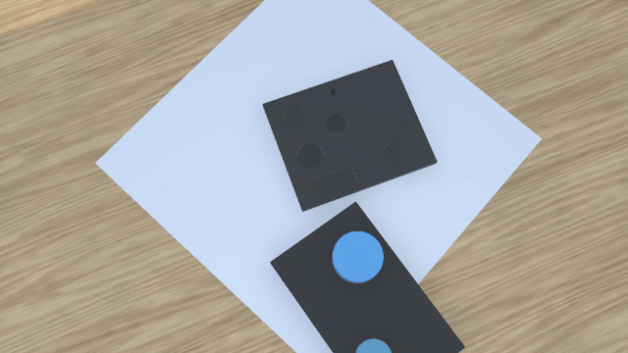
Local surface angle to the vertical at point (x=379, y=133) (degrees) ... 90°
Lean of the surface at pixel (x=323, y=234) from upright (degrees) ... 90°
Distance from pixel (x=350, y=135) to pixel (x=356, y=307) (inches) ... 7 in
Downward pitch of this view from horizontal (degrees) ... 75°
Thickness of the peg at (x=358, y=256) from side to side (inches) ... 2 in
